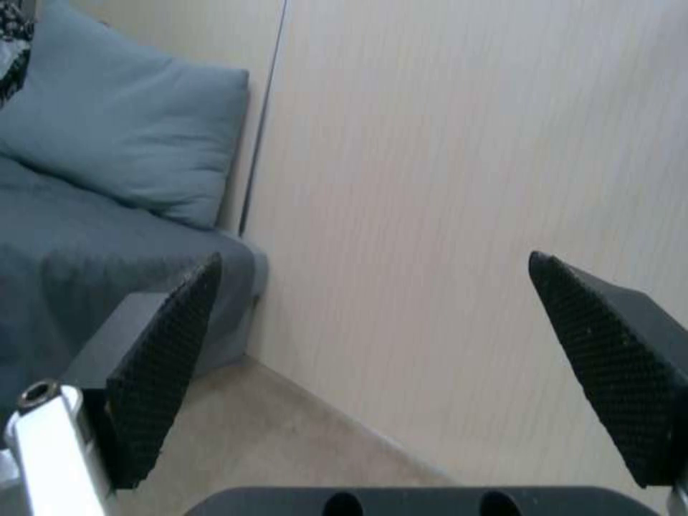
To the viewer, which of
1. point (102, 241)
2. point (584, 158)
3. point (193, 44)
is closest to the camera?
point (102, 241)

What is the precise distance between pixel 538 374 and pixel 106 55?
1.392m

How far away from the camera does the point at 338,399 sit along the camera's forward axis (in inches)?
41.38

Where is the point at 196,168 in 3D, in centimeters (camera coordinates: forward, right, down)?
(105.1, -44.6, -20.1)

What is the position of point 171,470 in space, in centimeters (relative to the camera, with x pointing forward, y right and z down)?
(67.9, -33.7, 31.3)

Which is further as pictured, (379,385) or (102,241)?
(379,385)

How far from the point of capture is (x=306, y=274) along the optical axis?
3.546 feet

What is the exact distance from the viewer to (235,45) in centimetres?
115.1

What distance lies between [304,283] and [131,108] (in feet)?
2.123

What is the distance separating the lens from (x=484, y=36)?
86.8 cm

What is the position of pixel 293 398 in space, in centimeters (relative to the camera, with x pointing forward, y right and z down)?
(104.7, -15.1, 31.6)

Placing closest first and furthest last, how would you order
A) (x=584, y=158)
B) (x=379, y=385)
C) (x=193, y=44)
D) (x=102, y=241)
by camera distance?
(x=102, y=241) < (x=584, y=158) < (x=379, y=385) < (x=193, y=44)

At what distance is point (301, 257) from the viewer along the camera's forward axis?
108.6cm

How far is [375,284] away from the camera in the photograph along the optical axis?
39.23 inches

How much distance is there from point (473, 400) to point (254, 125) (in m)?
0.898

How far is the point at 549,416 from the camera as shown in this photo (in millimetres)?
837

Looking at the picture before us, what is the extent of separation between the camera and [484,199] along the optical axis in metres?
0.879

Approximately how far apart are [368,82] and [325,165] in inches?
8.48

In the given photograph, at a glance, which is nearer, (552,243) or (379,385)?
(552,243)

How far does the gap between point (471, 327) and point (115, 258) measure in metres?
0.805

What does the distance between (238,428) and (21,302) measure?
1.584 feet

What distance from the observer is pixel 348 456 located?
891mm
